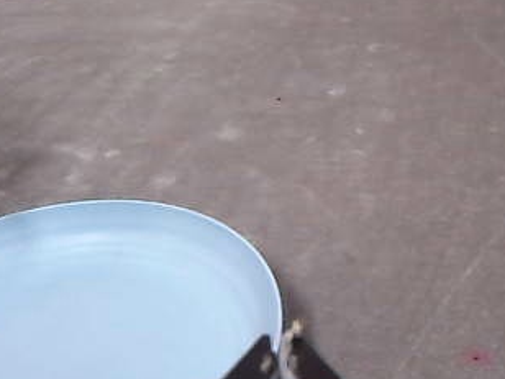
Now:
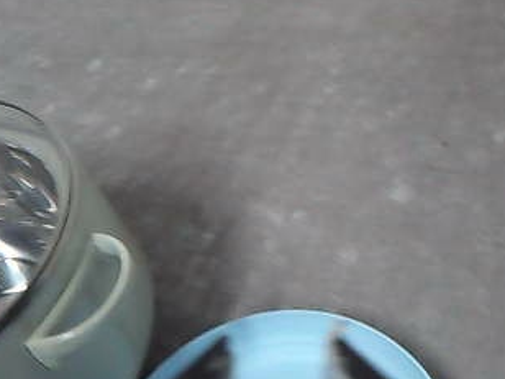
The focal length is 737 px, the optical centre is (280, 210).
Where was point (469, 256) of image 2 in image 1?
[299, 174]
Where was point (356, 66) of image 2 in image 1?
[191, 52]
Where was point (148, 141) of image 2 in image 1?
out of view
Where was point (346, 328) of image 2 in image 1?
[150, 216]
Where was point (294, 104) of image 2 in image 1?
[120, 78]
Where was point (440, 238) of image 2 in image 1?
[268, 162]
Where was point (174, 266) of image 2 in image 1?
out of view
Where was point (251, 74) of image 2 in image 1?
[77, 60]
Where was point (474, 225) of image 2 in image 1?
[306, 151]
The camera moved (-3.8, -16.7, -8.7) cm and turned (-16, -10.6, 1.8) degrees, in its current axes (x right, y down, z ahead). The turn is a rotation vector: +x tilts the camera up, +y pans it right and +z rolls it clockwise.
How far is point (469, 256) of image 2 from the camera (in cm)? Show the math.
Match in image 1: (299, 174)
Lens distortion: small
Corrected for the turn = (299, 174) rotated by (16, 10.6, -1.8) degrees = (439, -48)
Shift in y = -48 - 256 = -304 px
Pixels from centre = -48 - 210 = -258 px
Depth = (focal length × move down - pixels from centre × move ahead) / shift = (737 × (-16.7) - (-258) × (-8.7)) / (-304) = (-12307.9 - 2244.6) / (-304) = -14552.5 / (-304) = 47.9 cm
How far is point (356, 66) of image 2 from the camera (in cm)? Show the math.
Match in image 1: (191, 52)
Lens distortion: small
Corrected for the turn = (191, 52) rotated by (16, 10.6, -1.8) degrees = (318, -181)
Shift in y = -181 - 66 = -247 px
Pixels from centre = -181 - 210 = -391 px
Depth = (focal length × move down - pixels from centre × move ahead) / shift = (737 × (-16.7) - (-391) × (-8.7)) / (-247) = (-12307.9 - 3401.7) / (-247) = -15709.6 / (-247) = 63.6 cm
